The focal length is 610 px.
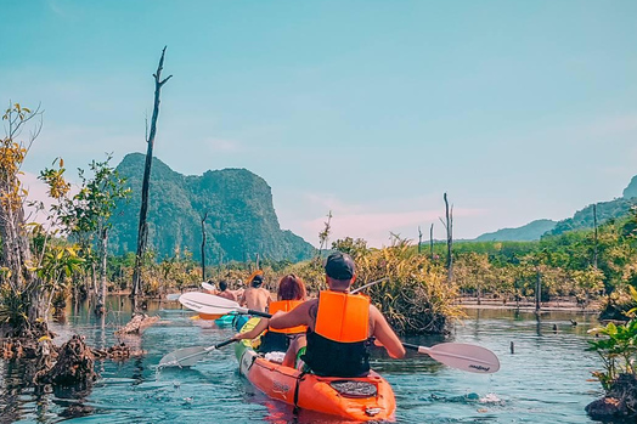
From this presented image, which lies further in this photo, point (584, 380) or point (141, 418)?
point (584, 380)

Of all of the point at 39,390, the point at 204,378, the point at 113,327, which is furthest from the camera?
the point at 113,327

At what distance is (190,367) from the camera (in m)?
12.7

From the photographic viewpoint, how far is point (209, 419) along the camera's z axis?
7.43 m

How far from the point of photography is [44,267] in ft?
39.5

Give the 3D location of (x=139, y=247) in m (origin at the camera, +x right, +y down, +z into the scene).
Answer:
(-6.59, 1.30, 22.07)

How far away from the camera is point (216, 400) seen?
29.2 ft

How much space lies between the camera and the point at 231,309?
941cm

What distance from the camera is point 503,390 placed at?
1047 cm

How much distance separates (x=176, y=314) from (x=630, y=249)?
30.8 m

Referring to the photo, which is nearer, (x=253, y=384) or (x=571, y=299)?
(x=253, y=384)

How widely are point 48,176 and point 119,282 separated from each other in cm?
3628

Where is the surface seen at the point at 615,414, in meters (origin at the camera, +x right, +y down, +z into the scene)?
(3.96, 2.72, 8.28)

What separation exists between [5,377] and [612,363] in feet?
31.3

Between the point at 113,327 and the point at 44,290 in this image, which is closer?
the point at 44,290

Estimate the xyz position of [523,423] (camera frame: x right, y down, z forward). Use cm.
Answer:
(260, 270, 782)

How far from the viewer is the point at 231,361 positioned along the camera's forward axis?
1377cm

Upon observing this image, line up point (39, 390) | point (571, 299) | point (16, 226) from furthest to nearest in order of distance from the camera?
point (571, 299) > point (16, 226) > point (39, 390)

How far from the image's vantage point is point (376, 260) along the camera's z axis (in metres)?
20.4

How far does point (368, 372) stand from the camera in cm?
740

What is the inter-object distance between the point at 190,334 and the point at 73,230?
7020 mm

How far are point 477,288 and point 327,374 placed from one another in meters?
44.2

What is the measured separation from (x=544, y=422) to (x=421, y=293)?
38.6ft
